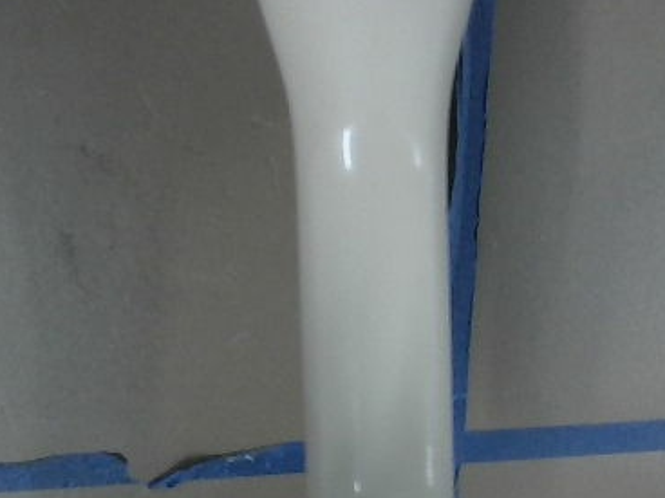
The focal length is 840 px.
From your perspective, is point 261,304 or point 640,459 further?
point 640,459

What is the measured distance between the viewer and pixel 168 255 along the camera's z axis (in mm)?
197

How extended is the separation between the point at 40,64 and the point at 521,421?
0.15 metres

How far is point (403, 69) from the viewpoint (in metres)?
0.13

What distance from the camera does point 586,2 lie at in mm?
192

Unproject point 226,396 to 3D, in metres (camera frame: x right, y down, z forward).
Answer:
(-0.027, 0.037, 0.209)

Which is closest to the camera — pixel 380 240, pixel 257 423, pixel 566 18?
pixel 380 240

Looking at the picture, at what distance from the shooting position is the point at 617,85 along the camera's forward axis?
7.82 inches

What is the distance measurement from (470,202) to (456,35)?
7.0 cm

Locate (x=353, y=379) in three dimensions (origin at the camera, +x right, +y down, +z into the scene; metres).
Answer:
(0.003, 0.021, 0.132)

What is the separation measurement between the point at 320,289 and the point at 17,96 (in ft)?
0.30

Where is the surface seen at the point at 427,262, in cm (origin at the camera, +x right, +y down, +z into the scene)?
(1.5, 0.2, 13.5)

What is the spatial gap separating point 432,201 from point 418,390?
3.1cm

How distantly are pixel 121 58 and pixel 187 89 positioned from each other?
15 mm

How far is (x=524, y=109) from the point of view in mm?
197

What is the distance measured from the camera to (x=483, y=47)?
19.1 cm

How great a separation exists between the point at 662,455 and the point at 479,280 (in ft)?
0.26

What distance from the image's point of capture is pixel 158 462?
0.21 m

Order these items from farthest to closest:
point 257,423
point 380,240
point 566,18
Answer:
1. point 257,423
2. point 566,18
3. point 380,240

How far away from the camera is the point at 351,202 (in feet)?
0.43

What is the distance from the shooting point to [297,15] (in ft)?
0.44

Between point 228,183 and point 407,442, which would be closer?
point 407,442

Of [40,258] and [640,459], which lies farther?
[640,459]
